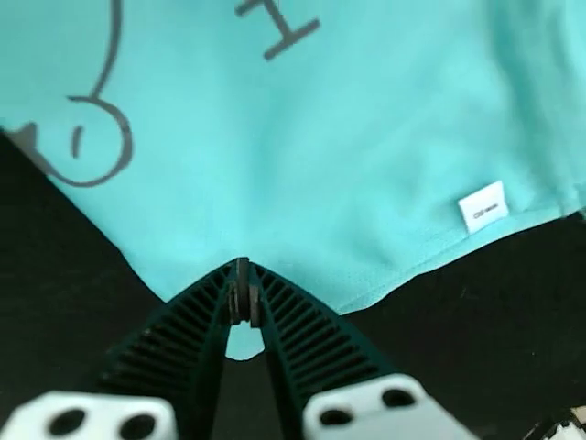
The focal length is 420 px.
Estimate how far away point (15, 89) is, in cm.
13.4
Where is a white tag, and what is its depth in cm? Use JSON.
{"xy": [482, 207], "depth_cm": 15.4}
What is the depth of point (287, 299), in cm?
11.1
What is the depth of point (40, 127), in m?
0.140
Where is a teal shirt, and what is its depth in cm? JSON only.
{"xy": [302, 137], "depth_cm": 14.4}
